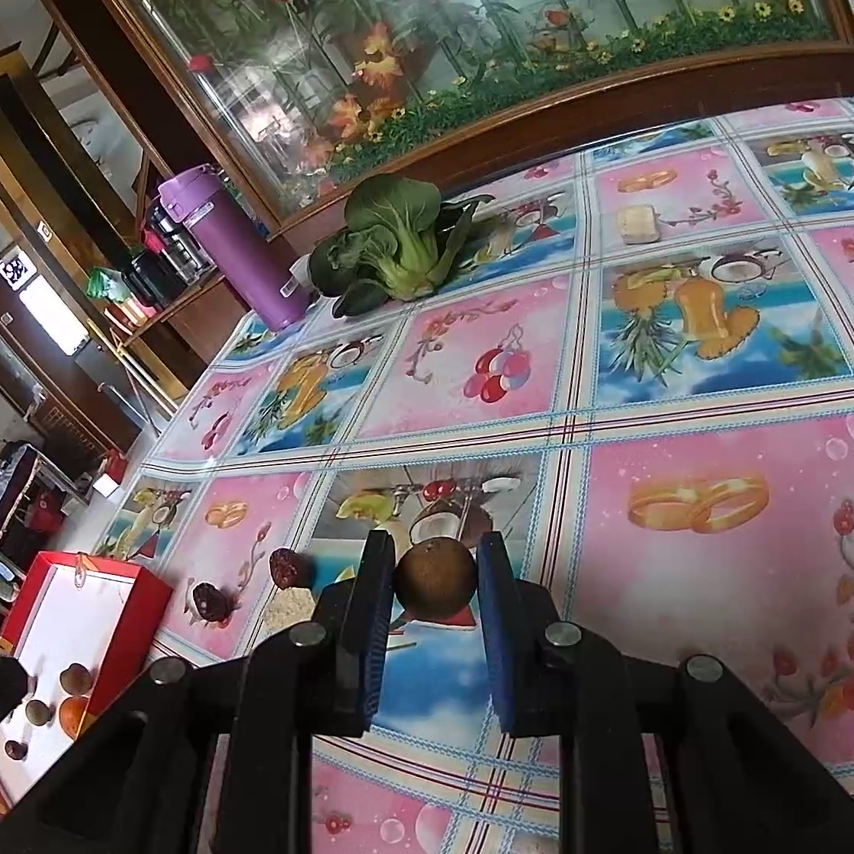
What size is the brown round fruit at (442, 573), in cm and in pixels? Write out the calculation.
Actual span ≈ 2.2 cm
Edge pixels: (401, 604), (470, 553)
Span in the image = √((470 − 401)² + (604 − 553)²) = 86 px
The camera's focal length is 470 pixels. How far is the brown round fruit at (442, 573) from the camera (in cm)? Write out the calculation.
Depth = focal length × actual span / span in the image = 470 × 2.2 / 86 = 12.0 cm
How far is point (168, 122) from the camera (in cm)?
120.6
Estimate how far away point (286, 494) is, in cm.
28.0
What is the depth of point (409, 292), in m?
0.365
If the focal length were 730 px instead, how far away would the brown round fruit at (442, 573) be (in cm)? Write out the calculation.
Depth = focal length × actual span / span in the image = 730 × 2.2 / 86 = 18.7 cm
